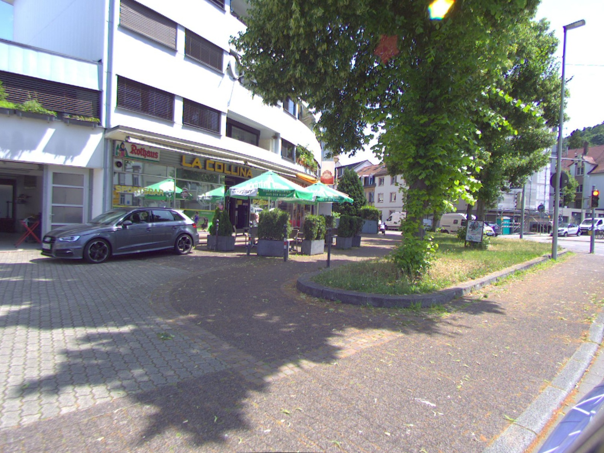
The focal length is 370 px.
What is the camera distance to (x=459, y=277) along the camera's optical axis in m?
7.64

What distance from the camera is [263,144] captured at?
20911 millimetres

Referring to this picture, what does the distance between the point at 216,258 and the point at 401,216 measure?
17.6ft

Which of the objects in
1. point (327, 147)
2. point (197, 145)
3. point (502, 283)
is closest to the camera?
point (502, 283)

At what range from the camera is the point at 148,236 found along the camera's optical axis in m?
10.3

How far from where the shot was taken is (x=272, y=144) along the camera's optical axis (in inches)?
828

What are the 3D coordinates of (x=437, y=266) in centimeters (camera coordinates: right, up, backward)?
(274, -78, -775)

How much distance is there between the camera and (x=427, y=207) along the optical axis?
25.8 feet

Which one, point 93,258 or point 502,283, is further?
point 93,258

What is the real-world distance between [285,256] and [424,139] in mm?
5547

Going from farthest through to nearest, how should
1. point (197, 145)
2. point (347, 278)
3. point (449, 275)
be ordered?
point (197, 145)
point (449, 275)
point (347, 278)

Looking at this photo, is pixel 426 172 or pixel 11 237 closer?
pixel 426 172

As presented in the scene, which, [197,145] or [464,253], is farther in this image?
[197,145]

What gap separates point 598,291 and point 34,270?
1162 cm

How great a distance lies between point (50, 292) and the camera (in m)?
5.79

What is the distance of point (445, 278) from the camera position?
746 centimetres

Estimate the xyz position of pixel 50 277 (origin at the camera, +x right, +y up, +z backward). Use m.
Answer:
(-4.86, -0.94, -7.01)

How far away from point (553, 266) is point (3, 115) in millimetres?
16975

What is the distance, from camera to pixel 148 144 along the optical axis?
12178mm

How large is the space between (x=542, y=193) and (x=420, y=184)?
163ft

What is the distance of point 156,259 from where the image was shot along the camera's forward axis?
10.1 meters

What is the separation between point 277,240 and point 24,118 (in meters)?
8.33

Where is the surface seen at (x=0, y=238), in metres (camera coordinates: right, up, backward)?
(-12.28, -0.45, -14.68)
